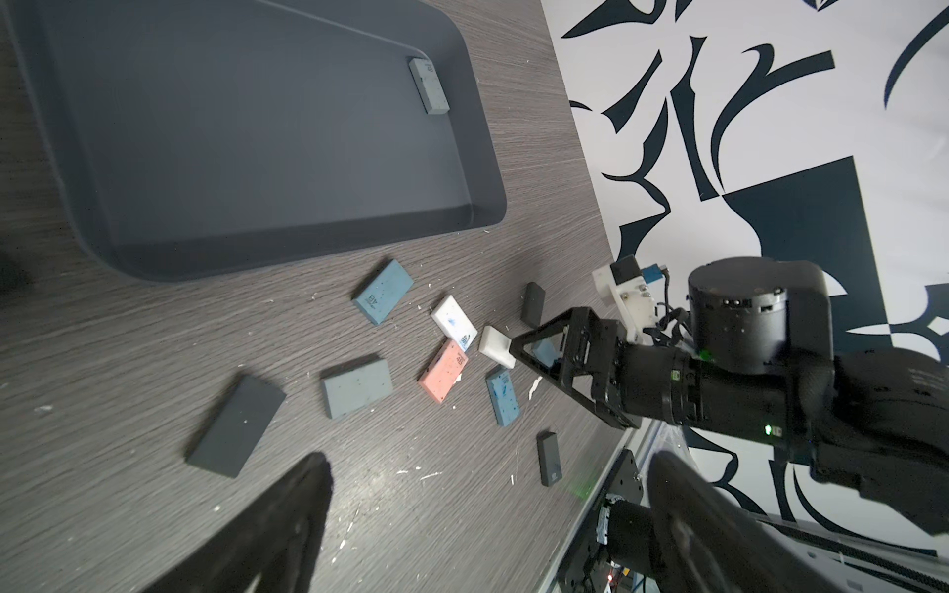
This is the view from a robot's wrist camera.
Question: Relative to my gripper, is the blue eraser located at (387, 289) on the left or the right?
Answer: left

Question: Relative to my gripper, is the black eraser located at (548, 453) on the left or the right?
Answer: right

Question: Relative to my gripper, is the salmon eraser located at (440, 377) on the left or the right?
Answer: left

Question: how far ahead along the gripper direction is the salmon eraser located at (440, 377)
(Unit: cm) A rough figure will do. Just the number.
Answer: 15

Question: Forward gap along the tool axis between gripper tips and the black eraser located at (548, 453)? (Unit: cm) A rough figure will do. Just the number.
Answer: 18

